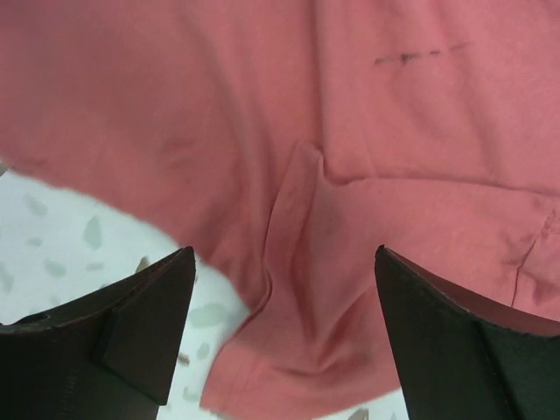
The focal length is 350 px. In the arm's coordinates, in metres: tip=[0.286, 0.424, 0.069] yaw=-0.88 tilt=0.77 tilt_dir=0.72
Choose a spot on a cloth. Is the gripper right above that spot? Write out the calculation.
Cloth: pixel (292, 136)
Going straight down, the gripper lands at: (286, 237)
Offset right in the picture ≈ 0.003 m
Offset up in the picture ≈ 0.056 m
Picture right, in the arm's axes = (cos(yaw), sin(yaw)) = (cos(-0.88), sin(-0.88)) = (0.637, -0.771)
Picture up, in the arm's axes = (-sin(yaw), cos(yaw)) = (0.771, 0.637)
Move = offset right * picture right + offset up * picture up = 0.003 * (0.637, -0.771) + 0.056 * (0.771, 0.637) = (0.045, 0.033) m
Target = tip + move = (0.286, 0.424) + (0.045, 0.033) = (0.331, 0.457) m
Distance to move = sqrt(0.045^2 + 0.033^2) = 0.056 m
Lined up (within 0.02 m)? 0.056 >= 0.02, so no
